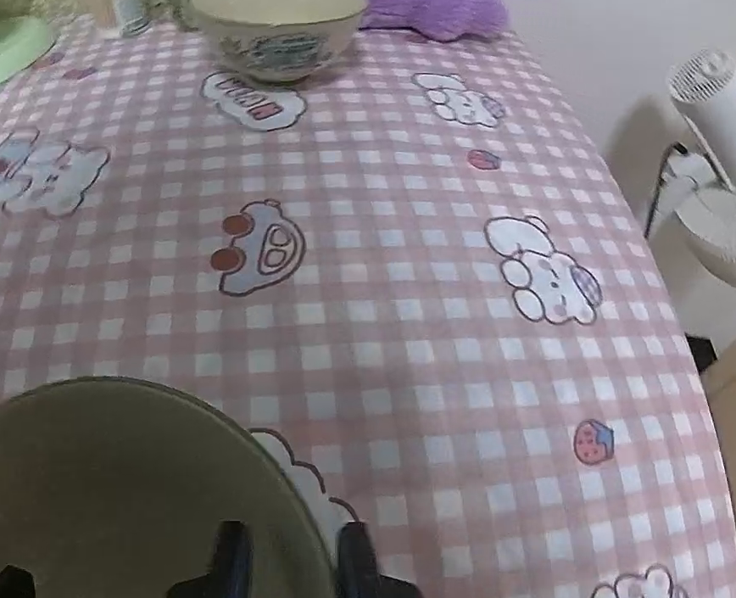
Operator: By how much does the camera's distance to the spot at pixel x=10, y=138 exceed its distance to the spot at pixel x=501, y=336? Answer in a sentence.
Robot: The spot at pixel x=10, y=138 is 6.2cm farther back.
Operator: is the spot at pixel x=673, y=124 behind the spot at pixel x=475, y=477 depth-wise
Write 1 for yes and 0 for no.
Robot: 1
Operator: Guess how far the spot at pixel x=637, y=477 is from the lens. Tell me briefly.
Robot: 21.9cm or so.
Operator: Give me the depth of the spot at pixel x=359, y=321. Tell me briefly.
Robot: Roughly 24.7cm.
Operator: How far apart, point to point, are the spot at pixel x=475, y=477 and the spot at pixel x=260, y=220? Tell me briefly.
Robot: Looks like 17.2cm.
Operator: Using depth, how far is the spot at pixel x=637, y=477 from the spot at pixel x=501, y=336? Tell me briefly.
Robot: ~9.7cm
